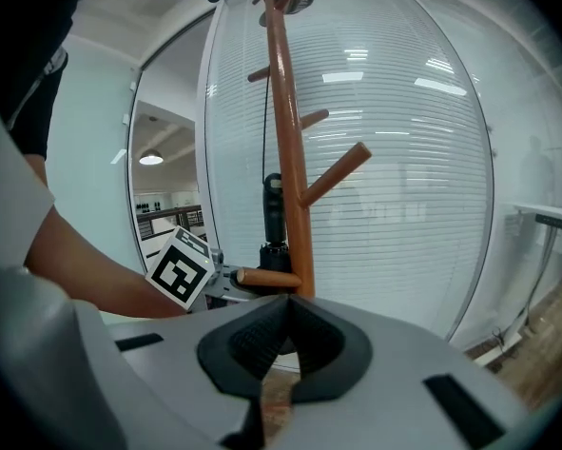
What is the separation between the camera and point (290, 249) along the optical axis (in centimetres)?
19.1

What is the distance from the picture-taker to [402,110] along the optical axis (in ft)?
0.90

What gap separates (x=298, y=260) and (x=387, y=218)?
345 millimetres

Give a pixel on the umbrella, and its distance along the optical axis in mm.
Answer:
(271, 224), 214 mm

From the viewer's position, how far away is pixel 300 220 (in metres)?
0.18

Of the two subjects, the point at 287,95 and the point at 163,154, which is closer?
the point at 287,95

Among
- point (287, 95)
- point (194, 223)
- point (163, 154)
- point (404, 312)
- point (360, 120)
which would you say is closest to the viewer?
point (287, 95)

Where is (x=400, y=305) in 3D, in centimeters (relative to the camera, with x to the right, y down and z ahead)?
(44.1, 30.2, 39.1)

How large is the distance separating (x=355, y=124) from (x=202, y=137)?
20.68 inches

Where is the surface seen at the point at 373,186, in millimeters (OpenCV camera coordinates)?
(262, -110, 359)

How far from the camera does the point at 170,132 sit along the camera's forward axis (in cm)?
267.2

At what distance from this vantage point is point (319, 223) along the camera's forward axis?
0.43 meters

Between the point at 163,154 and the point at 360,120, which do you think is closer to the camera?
the point at 360,120

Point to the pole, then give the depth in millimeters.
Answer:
(290, 176), 170 millimeters

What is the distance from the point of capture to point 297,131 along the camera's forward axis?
0.532 feet

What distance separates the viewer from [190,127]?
160.7cm

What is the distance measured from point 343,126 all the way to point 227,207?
0.46 metres

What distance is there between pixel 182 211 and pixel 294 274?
1805mm

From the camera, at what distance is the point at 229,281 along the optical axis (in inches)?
8.35
